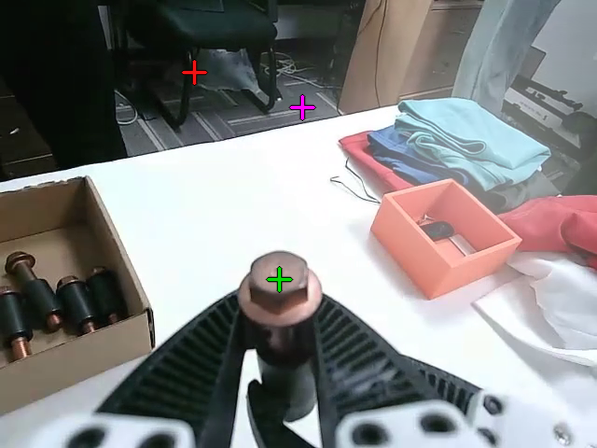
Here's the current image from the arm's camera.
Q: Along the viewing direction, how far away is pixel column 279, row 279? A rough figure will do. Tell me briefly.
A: Roughly 113mm from the viewpoint.
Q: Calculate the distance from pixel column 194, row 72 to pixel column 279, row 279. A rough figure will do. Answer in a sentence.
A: It's about 1939mm.
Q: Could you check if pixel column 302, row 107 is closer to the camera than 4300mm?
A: Yes.
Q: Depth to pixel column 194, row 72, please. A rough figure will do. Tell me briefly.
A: Close to 1869mm.
